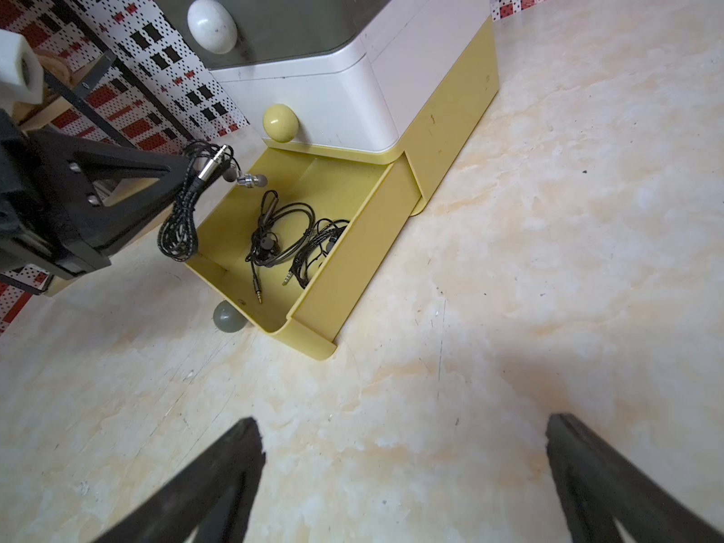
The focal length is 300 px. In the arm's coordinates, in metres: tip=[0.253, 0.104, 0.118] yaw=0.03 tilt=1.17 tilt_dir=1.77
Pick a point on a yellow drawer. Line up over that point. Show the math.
Yellow drawer: pixel (350, 263)
Going straight down, the gripper lands at: (472, 480)
Error right in the image: about -0.070 m
Error up in the image: about 0.135 m
Image right, in the arm's axes = (cos(yaw), sin(yaw)) = (cos(0.03), sin(0.03)) = (1.000, 0.030)
Image up, in the arm's axes = (-sin(yaw), cos(yaw)) = (-0.030, 1.000)
Move = error right * image right + error up * image up = -0.070 * (1.000, 0.030) + 0.135 * (-0.030, 1.000) = (-0.074, 0.133) m
New position = tip + move = (0.253, 0.104) + (-0.074, 0.133) = (0.179, 0.237) m
Distance to move = sqrt((-0.074)^2 + 0.133^2) = 0.152 m
Lined up before moving (within 0.02 m)? 0.152 >= 0.02, so no
